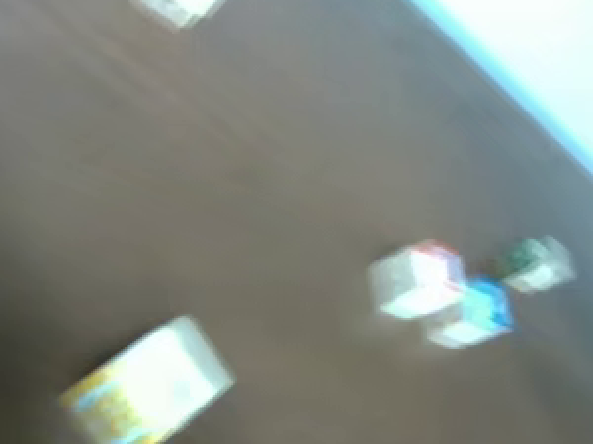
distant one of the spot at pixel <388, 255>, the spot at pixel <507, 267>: The spot at pixel <507, 267>.
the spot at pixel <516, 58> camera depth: 695 mm.
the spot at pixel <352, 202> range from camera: 392 mm.
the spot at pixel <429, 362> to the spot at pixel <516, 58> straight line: 444 mm.
